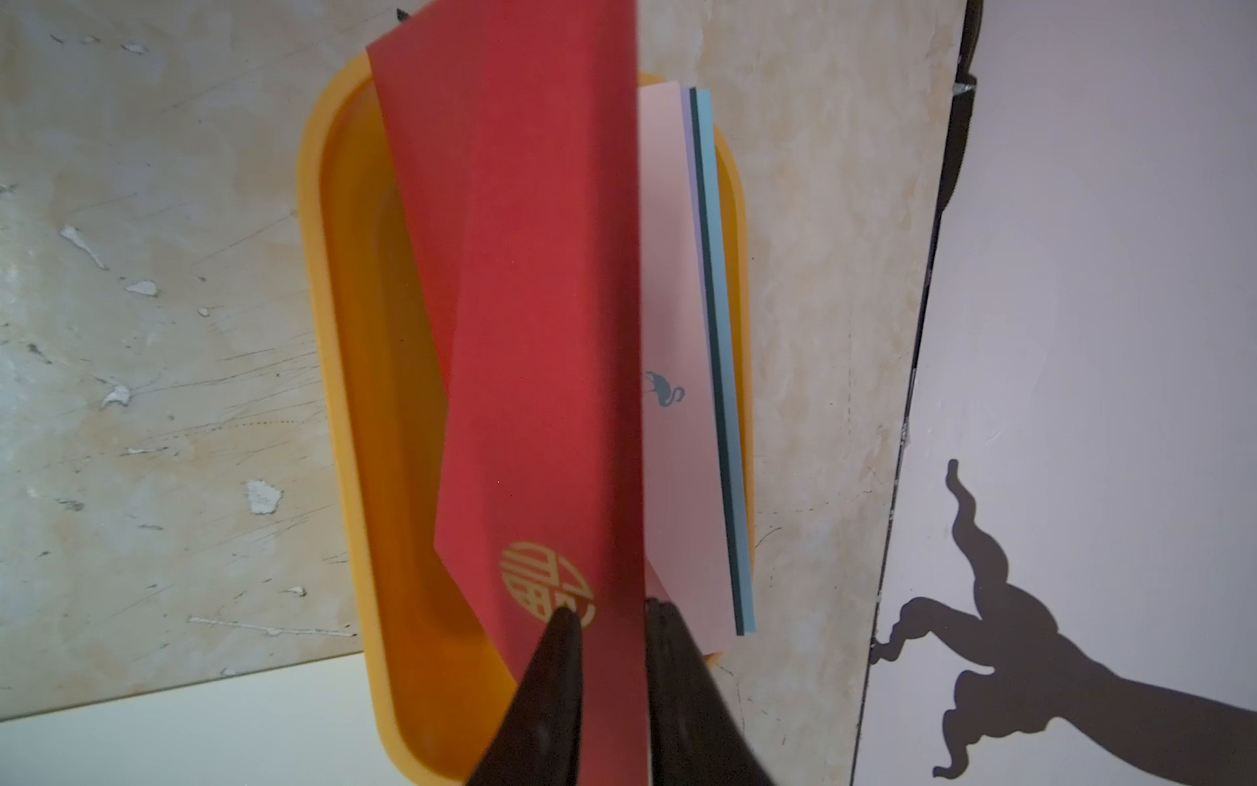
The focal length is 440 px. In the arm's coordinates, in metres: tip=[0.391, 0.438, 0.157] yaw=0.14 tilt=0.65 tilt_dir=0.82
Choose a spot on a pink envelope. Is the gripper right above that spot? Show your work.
Pink envelope: at (674, 407)
Where the gripper would land: (616, 628)
Gap right in the image ~ 0.062 m
Gap up in the image ~ 0.034 m
Image right, in the arm's axes = (cos(yaw), sin(yaw)) = (cos(0.14), sin(0.14)) = (0.990, 0.140)
Image up, in the arm's axes = (-sin(yaw), cos(yaw)) = (-0.140, 0.990)
Move = gap right * image right + gap up * image up = 0.062 * (0.990, 0.140) + 0.034 * (-0.140, 0.990) = (0.057, 0.042) m
Target = tip + move = (0.391, 0.438) + (0.057, 0.042) = (0.448, 0.480) m
Distance to move = sqrt(0.057**2 + 0.042**2) = 0.071 m
Lined up (within 0.02 m)? 0.071 >= 0.02, so no
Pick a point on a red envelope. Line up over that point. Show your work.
Red envelope: at (530, 308)
Where the gripper would land: (616, 628)
Gap right in the image ~ -0.019 m
Gap up in the image ~ 0.063 m
Image right, in the arm's axes = (cos(yaw), sin(yaw)) = (cos(0.14), sin(0.14)) = (0.990, 0.140)
Image up, in the arm's axes = (-sin(yaw), cos(yaw)) = (-0.140, 0.990)
Move = gap right * image right + gap up * image up = -0.019 * (0.990, 0.140) + 0.063 * (-0.140, 0.990) = (-0.028, 0.060) m
Target = tip + move = (0.391, 0.438) + (-0.028, 0.060) = (0.363, 0.498) m
Distance to move = sqrt((-0.028)**2 + 0.060**2) = 0.066 m
Already lined up (within 0.02 m)? 0.066 >= 0.02, so no
